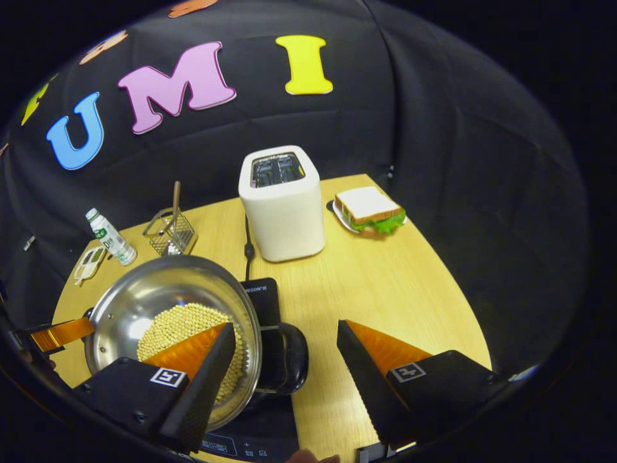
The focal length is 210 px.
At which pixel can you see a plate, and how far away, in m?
[343, 220], 0.434 m

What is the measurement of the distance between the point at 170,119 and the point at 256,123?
298 millimetres

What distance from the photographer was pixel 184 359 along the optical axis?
0.075m

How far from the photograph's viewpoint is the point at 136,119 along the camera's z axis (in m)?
0.413

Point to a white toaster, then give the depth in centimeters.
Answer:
[282, 205], 29.1 centimeters

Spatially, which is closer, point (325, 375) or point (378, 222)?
point (325, 375)

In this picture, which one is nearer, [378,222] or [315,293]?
[315,293]

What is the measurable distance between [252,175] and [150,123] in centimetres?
53.4

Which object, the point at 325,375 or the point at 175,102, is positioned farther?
the point at 175,102

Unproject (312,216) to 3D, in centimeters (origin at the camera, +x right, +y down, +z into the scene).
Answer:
(0.7, -2.6, 32.0)

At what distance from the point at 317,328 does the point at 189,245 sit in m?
0.370

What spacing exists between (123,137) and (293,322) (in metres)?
0.839

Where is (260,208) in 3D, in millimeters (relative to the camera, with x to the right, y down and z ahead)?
(-68, -38, 289)

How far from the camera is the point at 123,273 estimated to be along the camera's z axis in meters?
0.399

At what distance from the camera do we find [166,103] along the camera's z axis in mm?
428

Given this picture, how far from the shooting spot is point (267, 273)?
37.1cm

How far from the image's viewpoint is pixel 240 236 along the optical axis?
0.463m

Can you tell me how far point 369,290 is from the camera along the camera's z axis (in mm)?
318

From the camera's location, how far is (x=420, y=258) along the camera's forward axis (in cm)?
34.9
